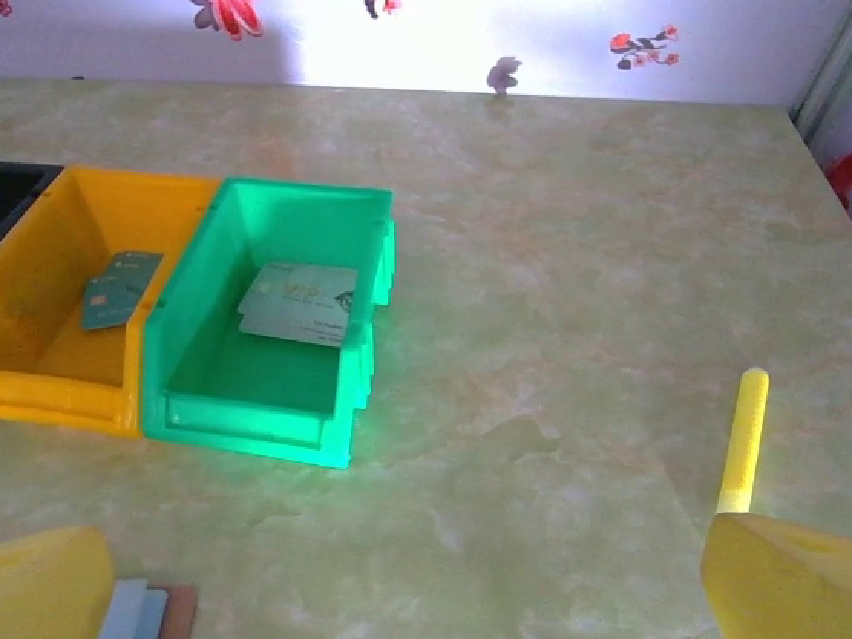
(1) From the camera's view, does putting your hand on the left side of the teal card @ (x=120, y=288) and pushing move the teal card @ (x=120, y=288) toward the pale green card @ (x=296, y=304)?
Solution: yes
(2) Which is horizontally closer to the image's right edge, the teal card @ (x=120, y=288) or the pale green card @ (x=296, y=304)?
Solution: the pale green card
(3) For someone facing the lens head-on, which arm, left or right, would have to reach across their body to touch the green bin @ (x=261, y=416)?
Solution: left
